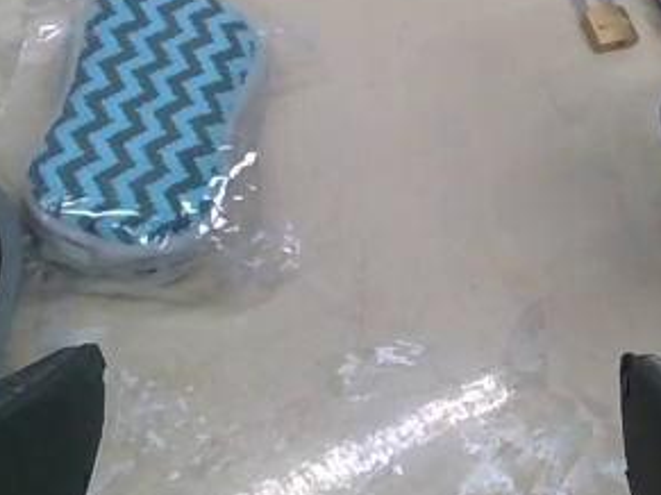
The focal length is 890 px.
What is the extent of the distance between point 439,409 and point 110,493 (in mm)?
159

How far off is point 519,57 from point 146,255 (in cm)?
26.9

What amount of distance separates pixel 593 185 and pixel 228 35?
226mm

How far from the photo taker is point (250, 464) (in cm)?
41.9

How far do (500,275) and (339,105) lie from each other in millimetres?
133

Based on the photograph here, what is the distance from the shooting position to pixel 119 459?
411 mm

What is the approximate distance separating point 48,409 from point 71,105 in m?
0.309

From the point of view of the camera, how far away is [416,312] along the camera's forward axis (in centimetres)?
46.1

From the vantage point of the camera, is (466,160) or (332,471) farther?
(466,160)

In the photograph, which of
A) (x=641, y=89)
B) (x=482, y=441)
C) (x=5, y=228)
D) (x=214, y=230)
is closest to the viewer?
(x=5, y=228)

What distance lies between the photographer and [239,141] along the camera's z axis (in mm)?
431

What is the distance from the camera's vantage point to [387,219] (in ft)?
1.576

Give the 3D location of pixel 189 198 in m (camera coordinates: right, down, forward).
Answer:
(-0.063, -0.022, 0.405)

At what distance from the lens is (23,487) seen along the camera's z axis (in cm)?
12.1

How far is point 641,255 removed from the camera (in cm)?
49.6

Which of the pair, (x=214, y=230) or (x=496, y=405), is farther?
(x=496, y=405)

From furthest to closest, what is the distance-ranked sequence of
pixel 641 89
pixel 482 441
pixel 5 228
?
1. pixel 641 89
2. pixel 482 441
3. pixel 5 228

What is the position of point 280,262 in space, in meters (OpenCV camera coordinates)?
(-0.025, 0.007, 0.460)

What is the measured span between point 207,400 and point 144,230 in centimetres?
8.8

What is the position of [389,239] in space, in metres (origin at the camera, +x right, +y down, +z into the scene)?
(0.032, -0.004, 0.476)

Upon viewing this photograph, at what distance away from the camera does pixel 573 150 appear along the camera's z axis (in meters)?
0.517

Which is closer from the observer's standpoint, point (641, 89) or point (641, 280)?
point (641, 280)

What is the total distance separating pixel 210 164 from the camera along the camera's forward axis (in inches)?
16.35
